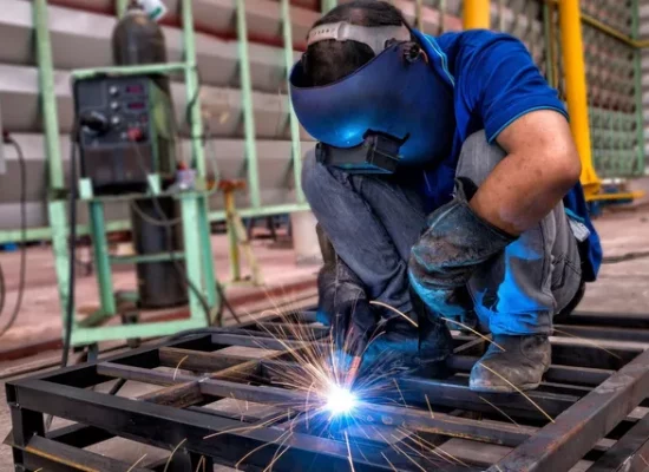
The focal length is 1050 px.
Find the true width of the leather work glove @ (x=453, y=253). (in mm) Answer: roughly 135 mm
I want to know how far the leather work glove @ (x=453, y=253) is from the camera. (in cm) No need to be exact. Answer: Around 207 cm.
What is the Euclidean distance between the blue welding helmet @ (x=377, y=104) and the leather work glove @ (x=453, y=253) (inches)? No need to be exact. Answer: Close to 13 in.
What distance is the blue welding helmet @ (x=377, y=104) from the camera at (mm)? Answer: About 2072 mm.
